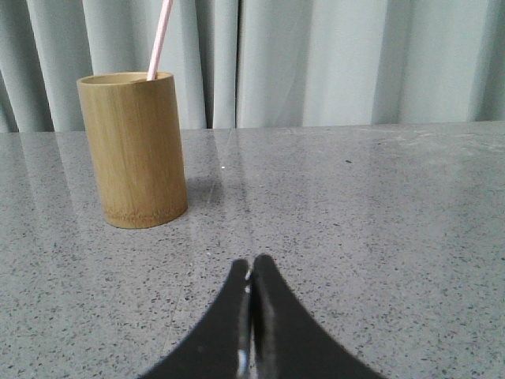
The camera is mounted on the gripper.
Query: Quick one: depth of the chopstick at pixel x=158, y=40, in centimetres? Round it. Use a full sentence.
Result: The chopstick at pixel x=158, y=40 has a depth from the camera of 37 centimetres.
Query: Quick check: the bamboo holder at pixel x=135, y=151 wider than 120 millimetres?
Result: No
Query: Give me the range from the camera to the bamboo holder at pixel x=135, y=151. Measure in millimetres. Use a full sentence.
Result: In this image, the depth of the bamboo holder at pixel x=135, y=151 is roughly 320 millimetres.
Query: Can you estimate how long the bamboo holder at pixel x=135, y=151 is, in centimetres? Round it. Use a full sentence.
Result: The estimate for the length of the bamboo holder at pixel x=135, y=151 is 15 centimetres.
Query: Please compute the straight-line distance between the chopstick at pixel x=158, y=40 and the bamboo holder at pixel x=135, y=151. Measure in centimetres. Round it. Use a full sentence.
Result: As the crow flies, the chopstick at pixel x=158, y=40 to the bamboo holder at pixel x=135, y=151 is 12 centimetres.
